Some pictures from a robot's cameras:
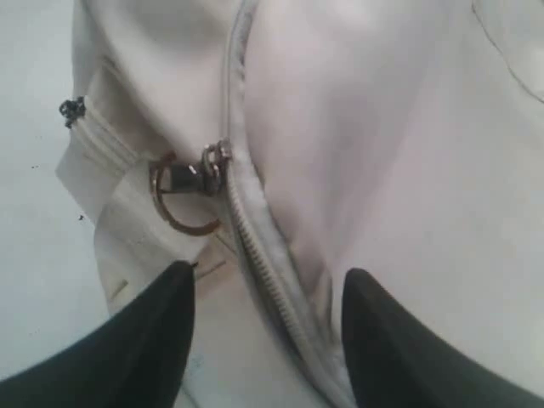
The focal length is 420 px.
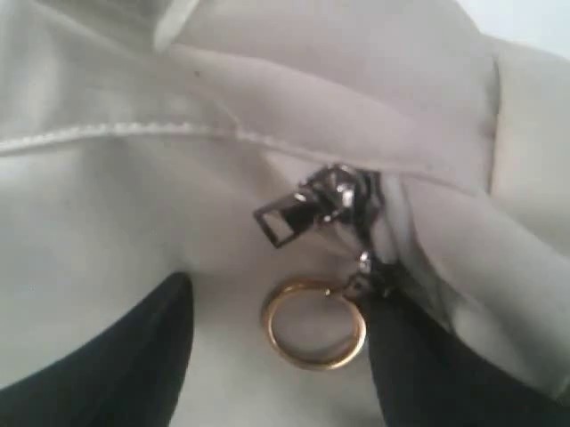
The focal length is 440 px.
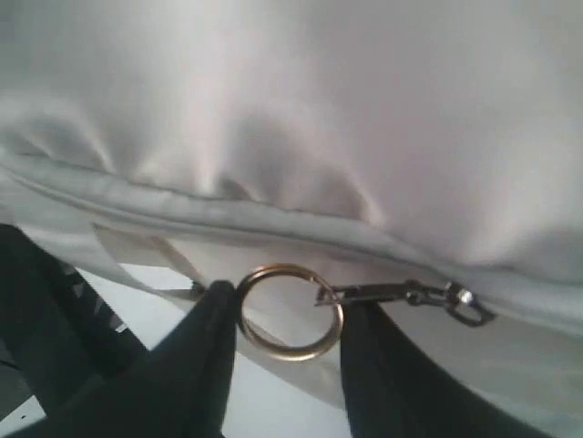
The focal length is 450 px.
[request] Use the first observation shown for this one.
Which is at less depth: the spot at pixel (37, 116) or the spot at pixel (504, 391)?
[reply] the spot at pixel (504, 391)
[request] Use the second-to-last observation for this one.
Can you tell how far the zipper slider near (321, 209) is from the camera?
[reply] 3.8 inches
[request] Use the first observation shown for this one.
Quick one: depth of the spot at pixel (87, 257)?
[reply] 11.5 inches
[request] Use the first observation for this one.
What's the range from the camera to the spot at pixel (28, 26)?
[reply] 12.3 inches
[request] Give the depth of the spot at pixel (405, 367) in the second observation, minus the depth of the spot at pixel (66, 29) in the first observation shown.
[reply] -8.8 inches
